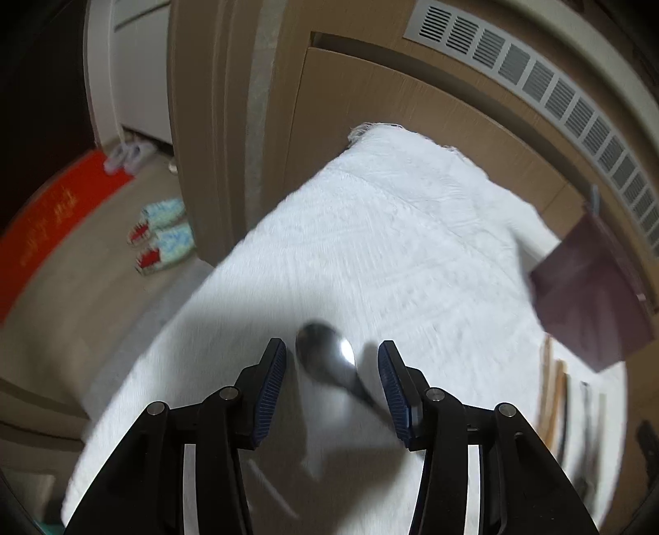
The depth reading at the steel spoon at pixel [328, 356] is 12.8cm.
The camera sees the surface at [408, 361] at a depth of 13.7cm.
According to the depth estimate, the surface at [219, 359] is 11.5cm from the camera.
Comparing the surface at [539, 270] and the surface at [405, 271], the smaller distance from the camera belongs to the surface at [405, 271].
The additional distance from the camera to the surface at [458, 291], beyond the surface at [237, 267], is 2.8cm.
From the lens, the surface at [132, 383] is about 9.4cm away.
